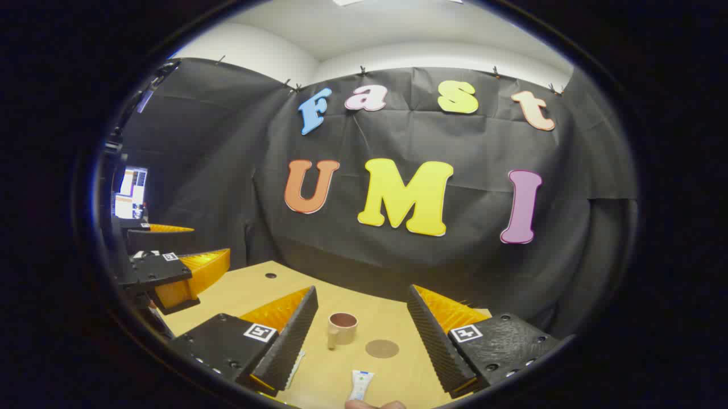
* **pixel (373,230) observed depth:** 72 centimetres
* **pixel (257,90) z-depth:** 75 centimetres
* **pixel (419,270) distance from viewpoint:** 64 centimetres
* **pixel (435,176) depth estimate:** 65 centimetres
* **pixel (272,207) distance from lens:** 90 centimetres
